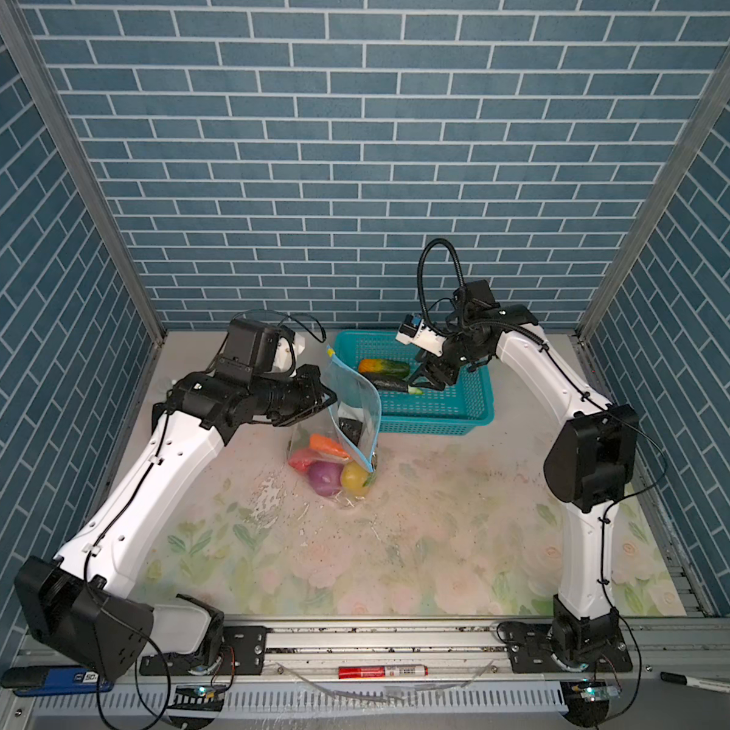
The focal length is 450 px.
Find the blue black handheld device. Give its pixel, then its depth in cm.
(22, 681), 67.2 cm
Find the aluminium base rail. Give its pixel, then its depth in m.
(699, 674), 0.729 m
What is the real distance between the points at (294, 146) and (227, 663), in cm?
94.0
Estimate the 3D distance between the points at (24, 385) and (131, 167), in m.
0.47
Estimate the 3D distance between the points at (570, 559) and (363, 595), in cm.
36.9
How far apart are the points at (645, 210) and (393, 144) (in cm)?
57.6
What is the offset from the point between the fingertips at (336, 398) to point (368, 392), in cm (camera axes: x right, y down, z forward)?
5.5, -0.7, 4.2
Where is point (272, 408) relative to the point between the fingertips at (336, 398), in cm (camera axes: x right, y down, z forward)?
-8.2, 0.7, -12.4
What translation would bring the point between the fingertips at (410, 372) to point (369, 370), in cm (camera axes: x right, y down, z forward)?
-8.0, -0.6, 18.1
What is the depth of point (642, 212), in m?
0.99
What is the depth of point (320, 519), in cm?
90.1
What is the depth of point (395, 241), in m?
1.05
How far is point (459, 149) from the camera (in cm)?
89.0
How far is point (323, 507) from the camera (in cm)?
91.7
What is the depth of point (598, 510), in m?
0.59
